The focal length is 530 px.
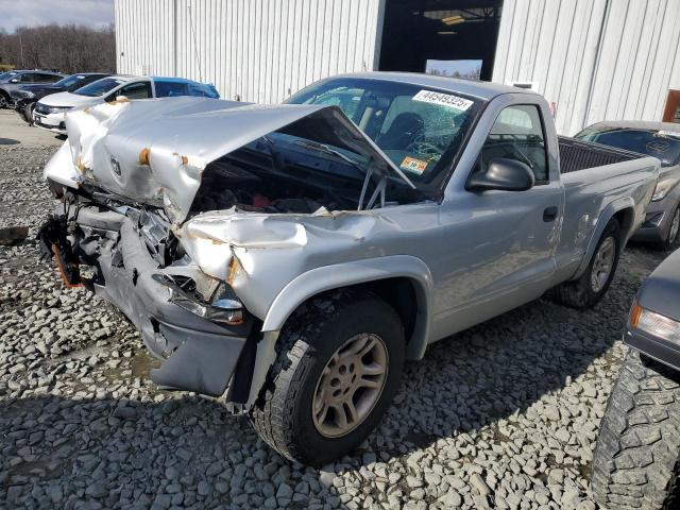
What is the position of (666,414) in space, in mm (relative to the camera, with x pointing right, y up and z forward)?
(1381, -676, 2244)

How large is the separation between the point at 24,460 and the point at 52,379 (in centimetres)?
67

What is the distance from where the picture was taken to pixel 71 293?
159 inches

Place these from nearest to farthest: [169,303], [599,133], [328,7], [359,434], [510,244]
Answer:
[169,303] → [359,434] → [510,244] → [599,133] → [328,7]

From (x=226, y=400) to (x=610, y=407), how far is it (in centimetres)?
172

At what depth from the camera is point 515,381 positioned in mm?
3488

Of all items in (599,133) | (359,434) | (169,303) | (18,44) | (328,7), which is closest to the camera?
(169,303)

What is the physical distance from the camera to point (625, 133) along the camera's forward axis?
7406 millimetres

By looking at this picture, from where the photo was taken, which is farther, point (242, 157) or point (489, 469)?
point (242, 157)

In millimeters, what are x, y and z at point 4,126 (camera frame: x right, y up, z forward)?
(-10287, 3929, 16297)

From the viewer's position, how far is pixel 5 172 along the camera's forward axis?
28.4ft

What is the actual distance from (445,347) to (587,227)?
1444 mm

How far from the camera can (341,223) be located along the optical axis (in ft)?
7.55

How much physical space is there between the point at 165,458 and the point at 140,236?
1098 mm

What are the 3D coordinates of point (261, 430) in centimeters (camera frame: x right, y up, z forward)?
(-34, -77, 231)

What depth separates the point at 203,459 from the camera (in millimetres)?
2482

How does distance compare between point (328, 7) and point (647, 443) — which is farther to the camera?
point (328, 7)

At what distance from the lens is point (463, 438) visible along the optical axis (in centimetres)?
284

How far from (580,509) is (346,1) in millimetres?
13813

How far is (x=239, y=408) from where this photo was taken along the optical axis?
2.27 meters

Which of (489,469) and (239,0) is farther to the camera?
(239,0)

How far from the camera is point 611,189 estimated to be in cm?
423

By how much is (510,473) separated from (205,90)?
12917mm
